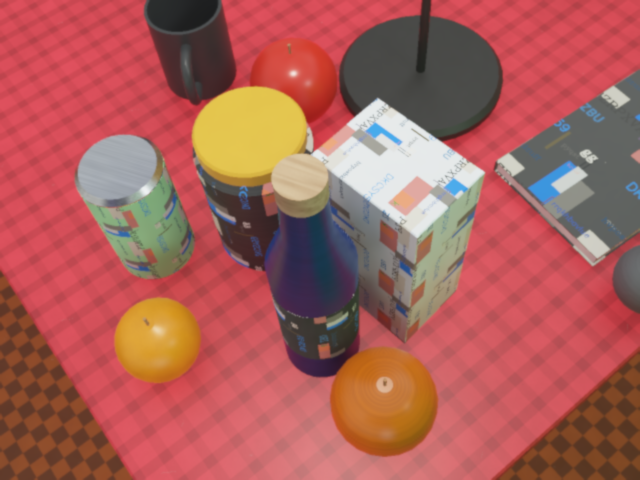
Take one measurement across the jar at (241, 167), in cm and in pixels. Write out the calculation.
True size: about 11.8 cm
Edge pixels: (217, 227), (273, 90)
Apparent size = sqrt((273 - 217)^2 + (227 - 90)^2) = 148 px
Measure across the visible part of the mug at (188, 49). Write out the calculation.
True size: about 6.9 cm
Edge pixels: (158, 56), (230, 40)
Apparent size = sqrt((230 - 158)^2 + (56 - 40)^2) = 74 px
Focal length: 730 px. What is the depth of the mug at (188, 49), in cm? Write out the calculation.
Distance = focal length * true size / apparent size = 730 * 6.9 / 74 = 68.1 cm
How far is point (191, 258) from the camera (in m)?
0.628
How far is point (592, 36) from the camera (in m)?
0.731
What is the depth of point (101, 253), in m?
0.636
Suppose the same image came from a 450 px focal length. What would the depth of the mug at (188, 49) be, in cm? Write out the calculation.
Distance = focal length * true size / apparent size = 450 * 6.9 / 74 = 42.0 cm
